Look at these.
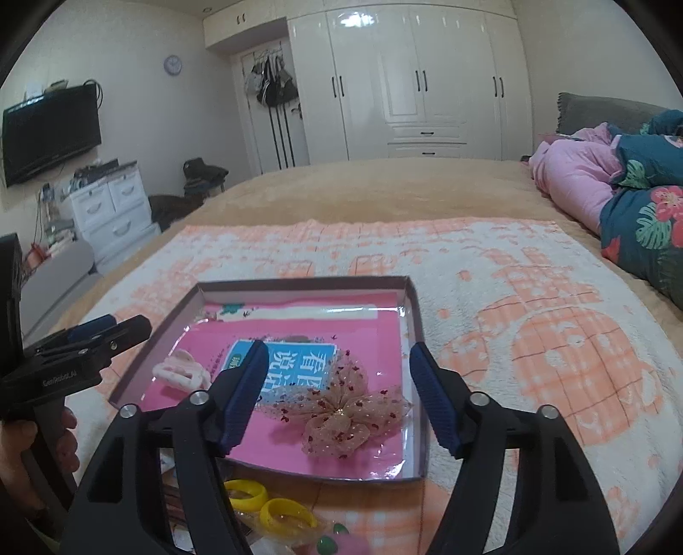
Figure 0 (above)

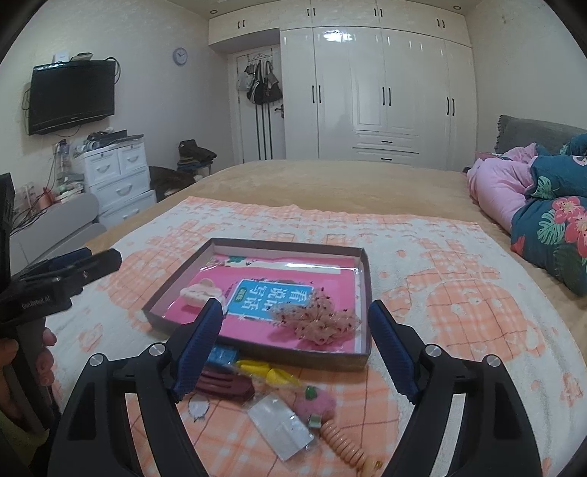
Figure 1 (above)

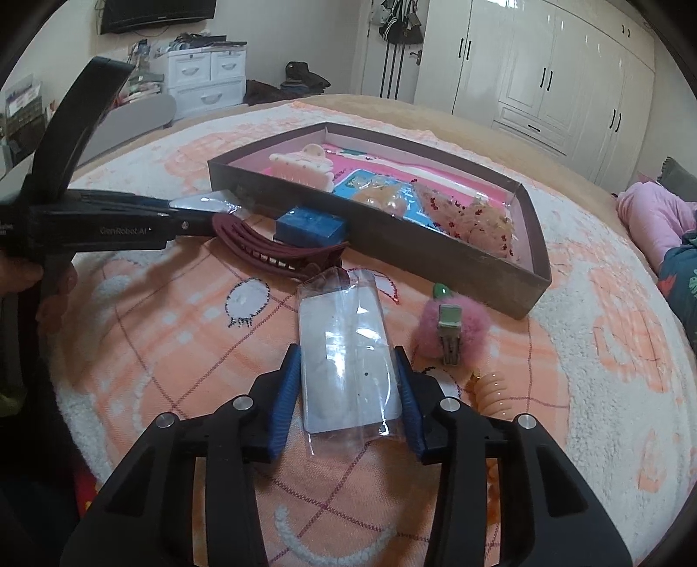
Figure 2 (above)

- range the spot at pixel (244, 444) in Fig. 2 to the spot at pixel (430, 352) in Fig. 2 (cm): 9.8
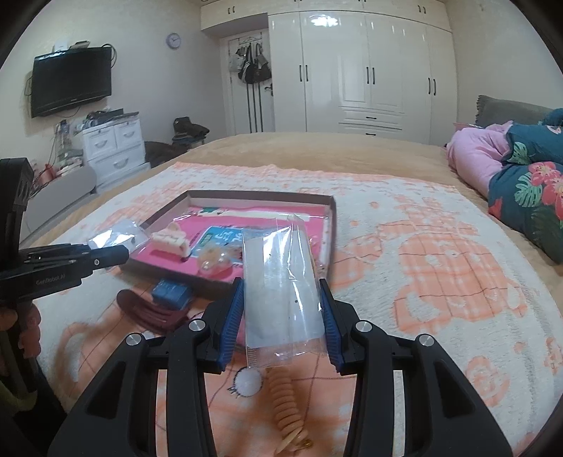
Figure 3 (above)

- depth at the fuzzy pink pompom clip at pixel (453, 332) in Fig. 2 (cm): 10.6
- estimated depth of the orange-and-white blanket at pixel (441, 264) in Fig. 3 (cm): 24.3
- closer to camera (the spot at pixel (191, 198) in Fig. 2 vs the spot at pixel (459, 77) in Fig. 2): spot at pixel (191, 198) in Fig. 2
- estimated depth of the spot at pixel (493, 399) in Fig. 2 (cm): 10.1
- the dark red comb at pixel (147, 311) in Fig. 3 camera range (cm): 19.2
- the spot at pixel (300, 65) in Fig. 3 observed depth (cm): 205.0
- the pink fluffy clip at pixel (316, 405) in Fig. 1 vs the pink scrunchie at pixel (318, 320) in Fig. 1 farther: pink scrunchie
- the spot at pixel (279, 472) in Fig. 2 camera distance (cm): 8.2
